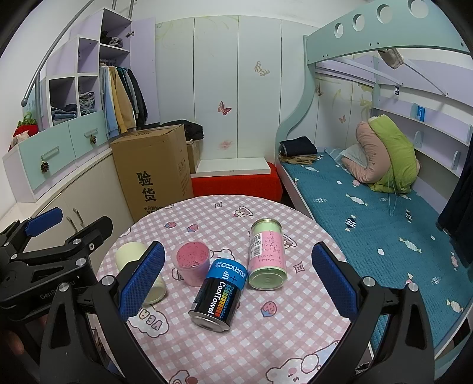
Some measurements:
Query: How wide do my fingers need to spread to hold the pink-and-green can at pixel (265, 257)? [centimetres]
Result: 6.5
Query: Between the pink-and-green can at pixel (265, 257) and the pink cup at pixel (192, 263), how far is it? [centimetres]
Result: 12.0
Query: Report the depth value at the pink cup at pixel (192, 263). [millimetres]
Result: 276
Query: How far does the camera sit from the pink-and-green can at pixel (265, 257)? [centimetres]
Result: 28.7
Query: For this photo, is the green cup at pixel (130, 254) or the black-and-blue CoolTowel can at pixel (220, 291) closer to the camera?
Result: black-and-blue CoolTowel can
